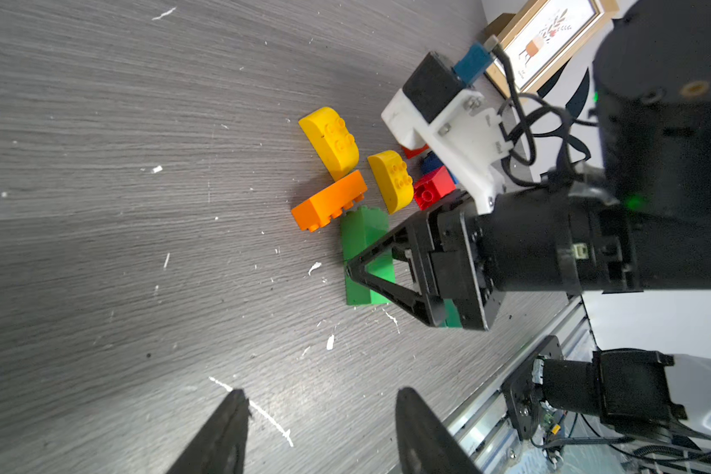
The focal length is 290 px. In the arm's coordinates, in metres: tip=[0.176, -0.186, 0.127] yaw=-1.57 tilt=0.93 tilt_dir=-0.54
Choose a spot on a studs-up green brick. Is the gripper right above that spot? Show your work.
Studs-up green brick: at (365, 224)
Spot straight below the gripper: (217, 373)
Gap right in the image ≈ 0.103 m
Gap up in the image ≈ 0.107 m
Image right, in the arm's axes = (cos(yaw), sin(yaw)) = (cos(-1.57), sin(-1.57)) = (0.001, -1.000)
Image up, in the arm's axes = (-sin(yaw), cos(yaw)) = (1.000, 0.001)
Move = gap right × image right + gap up × image up = 0.103 × (0.001, -1.000) + 0.107 × (1.000, 0.001) = (0.107, -0.103) m
New position = tip + move = (0.176, -0.186) + (0.107, -0.103) = (0.283, -0.289) m
Distance to move = √(0.107² + (-0.103)²) = 0.149 m
Lined up (within 0.02 m)? 0.149 ≥ 0.02, so no
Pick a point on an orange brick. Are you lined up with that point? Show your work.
Orange brick: at (325, 206)
Spot straight below the gripper: (217, 373)
Gap right in the image ≈ 0.065 m
Gap up in the image ≈ 0.115 m
Image right, in the arm's axes = (cos(yaw), sin(yaw)) = (cos(-1.57), sin(-1.57)) = (0.001, -1.000)
Image up, in the arm's axes = (-sin(yaw), cos(yaw)) = (1.000, 0.001)
Move = gap right × image right + gap up × image up = 0.065 × (0.001, -1.000) + 0.115 × (1.000, 0.001) = (0.115, -0.065) m
New position = tip + move = (0.176, -0.186) + (0.115, -0.065) = (0.291, -0.251) m
Distance to move = √(0.115² + (-0.065)²) = 0.132 m
Lined up (within 0.02 m)? 0.132 ≥ 0.02, so no
